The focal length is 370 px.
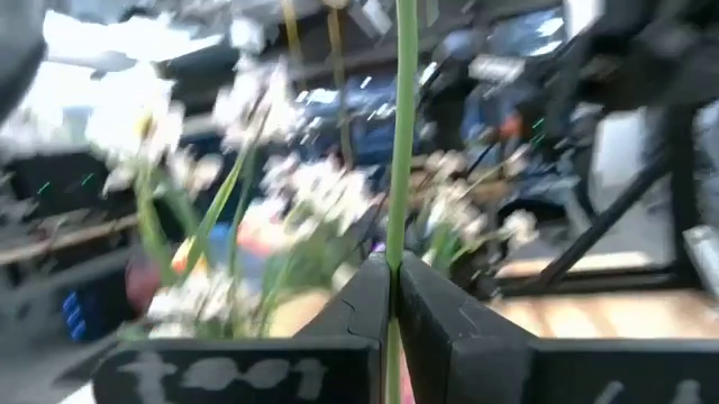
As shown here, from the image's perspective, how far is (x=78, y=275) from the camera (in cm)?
278.5

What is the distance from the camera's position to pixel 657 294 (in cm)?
60.8

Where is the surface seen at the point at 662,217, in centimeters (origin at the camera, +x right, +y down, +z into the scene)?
(50.1, 2.0, 59.9)

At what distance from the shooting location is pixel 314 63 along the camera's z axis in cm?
470.0

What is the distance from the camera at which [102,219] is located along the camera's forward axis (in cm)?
327.2

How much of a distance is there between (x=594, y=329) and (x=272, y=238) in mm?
511

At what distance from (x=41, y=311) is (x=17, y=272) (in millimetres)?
335

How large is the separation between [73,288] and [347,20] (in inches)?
155.61

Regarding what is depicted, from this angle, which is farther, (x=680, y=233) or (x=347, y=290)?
(x=680, y=233)

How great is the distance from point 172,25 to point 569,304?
445.1 cm

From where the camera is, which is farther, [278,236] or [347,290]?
[278,236]

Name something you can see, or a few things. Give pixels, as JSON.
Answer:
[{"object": "stem", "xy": [400, 134]}]

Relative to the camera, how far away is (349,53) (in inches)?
180.06

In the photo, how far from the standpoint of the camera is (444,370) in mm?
64

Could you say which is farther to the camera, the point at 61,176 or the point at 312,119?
the point at 312,119

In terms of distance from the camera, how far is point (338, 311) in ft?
0.23

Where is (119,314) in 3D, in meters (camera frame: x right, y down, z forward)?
(-1.916, 0.869, 2.848)

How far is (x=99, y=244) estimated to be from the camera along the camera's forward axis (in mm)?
3077
